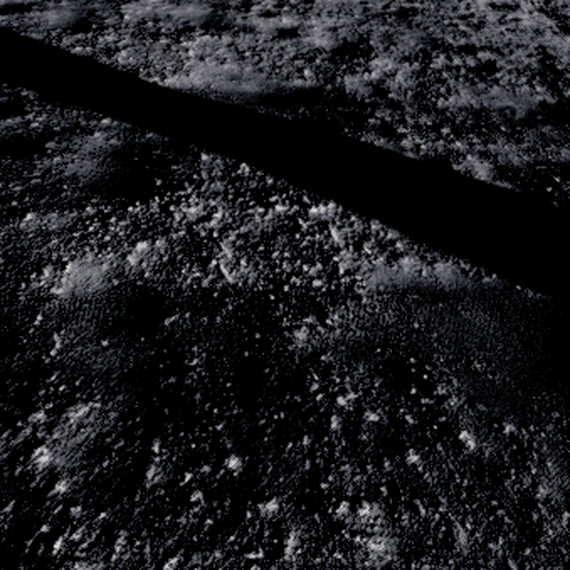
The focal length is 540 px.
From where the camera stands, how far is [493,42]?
1073 cm

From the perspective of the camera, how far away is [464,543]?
2.14m

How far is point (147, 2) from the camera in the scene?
786 centimetres

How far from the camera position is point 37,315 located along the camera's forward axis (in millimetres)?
2498

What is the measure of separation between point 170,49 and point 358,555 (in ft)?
21.4

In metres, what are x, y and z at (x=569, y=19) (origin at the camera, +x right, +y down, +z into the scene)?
(6.72, -6.51, 14.14)

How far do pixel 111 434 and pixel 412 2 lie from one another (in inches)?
480

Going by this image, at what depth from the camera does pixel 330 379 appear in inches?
108

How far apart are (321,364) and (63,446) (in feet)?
4.44

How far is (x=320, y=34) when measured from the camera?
28.8 ft

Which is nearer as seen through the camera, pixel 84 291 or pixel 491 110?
pixel 84 291

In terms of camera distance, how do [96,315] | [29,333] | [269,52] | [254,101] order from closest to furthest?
[29,333], [96,315], [254,101], [269,52]

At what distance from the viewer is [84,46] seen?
20.2 feet

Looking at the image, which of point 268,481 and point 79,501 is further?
point 268,481

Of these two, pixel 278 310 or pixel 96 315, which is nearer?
pixel 96 315

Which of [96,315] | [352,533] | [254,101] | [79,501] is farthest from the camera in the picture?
[254,101]

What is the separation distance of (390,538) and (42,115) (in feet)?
14.0

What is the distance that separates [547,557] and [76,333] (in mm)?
2061

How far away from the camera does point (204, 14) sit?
8.12 meters

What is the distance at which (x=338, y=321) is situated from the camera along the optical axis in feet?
10.6

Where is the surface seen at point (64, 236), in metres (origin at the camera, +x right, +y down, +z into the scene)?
(-1.34, -0.29, 3.06)

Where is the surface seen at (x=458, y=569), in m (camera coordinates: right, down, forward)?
(0.56, 0.96, 2.04)

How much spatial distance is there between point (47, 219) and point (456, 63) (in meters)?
8.17
